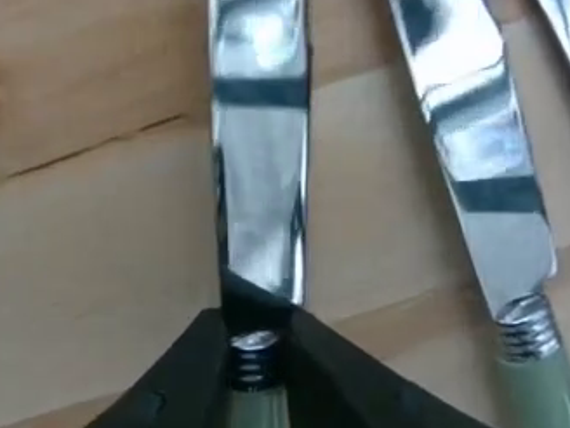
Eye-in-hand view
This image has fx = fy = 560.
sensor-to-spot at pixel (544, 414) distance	12 cm
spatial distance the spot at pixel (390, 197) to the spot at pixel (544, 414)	5 cm
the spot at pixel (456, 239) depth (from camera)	11 cm
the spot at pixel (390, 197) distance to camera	11 cm
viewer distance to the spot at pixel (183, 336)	9 cm
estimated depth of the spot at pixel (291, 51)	9 cm
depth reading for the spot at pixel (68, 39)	9 cm
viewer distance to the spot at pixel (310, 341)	9 cm
